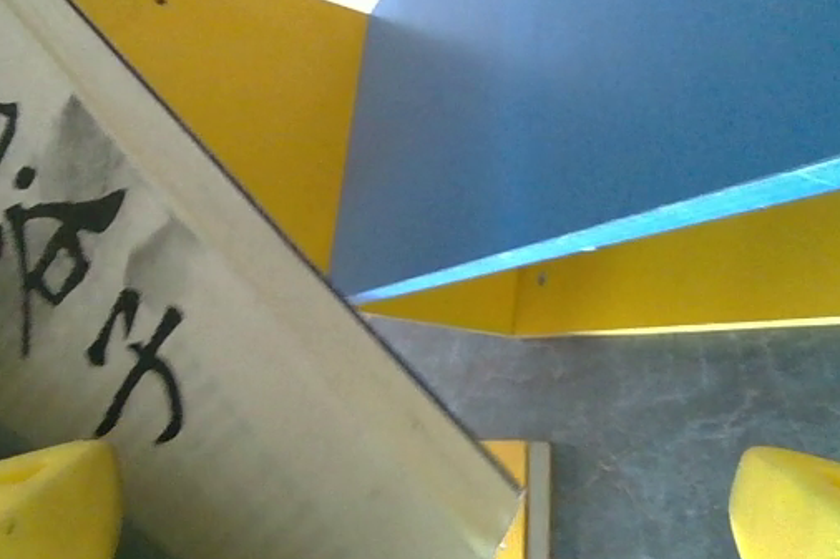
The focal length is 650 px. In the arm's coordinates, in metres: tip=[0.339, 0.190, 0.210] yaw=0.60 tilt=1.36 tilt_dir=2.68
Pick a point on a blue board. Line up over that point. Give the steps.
Blue board: pixel (641, 38)
Going straight down, the gripper lands at: (701, 502)
Error right in the image ≈ 0.015 m, after correcting for the viewing angle (in raw pixels, the point is left of the landing spot)
Error up in the image ≈ 0.100 m
Image right, in the arm's axes = (cos(yaw), sin(yaw)) = (cos(0.60), sin(0.60)) = (0.825, 0.565)
Image up, in the arm's axes = (-sin(yaw), cos(yaw)) = (-0.565, 0.825)
Move = error right × image right + error up × image up = 0.015 × (0.825, 0.565) + 0.100 × (-0.565, 0.825) = (-0.044, 0.091) m
Goal = tip + move = (0.339, 0.190) + (-0.044, 0.091) = (0.295, 0.281) m
Distance to move = √((-0.044)² + 0.091²) = 0.101 m
Already lined up (within 0.02 m)? 0.101 ≥ 0.02, so no
